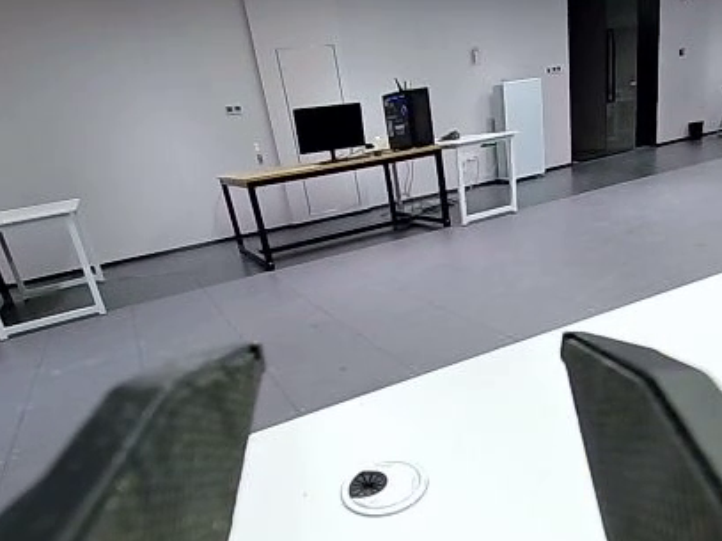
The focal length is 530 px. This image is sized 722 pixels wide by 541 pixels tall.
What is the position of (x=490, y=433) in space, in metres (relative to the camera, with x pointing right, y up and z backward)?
(0.098, -0.123, -0.392)

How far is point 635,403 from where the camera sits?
69 mm

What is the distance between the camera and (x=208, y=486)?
2.92 inches

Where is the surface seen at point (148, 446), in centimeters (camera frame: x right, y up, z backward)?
(-2.5, -2.1, -6.1)

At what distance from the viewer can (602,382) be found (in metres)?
0.079

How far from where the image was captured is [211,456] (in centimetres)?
7.6

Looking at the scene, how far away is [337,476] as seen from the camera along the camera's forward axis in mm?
363

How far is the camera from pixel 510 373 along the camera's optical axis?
46.8cm

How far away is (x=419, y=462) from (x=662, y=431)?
32.7 cm

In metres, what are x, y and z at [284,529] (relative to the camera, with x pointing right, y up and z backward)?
(-0.048, -0.162, -0.321)

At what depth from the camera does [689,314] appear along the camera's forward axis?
539 millimetres

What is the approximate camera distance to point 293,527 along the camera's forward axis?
1.055 feet

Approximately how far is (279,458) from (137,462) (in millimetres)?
355

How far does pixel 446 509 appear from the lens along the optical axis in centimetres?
31.9

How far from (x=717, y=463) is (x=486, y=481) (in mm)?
312
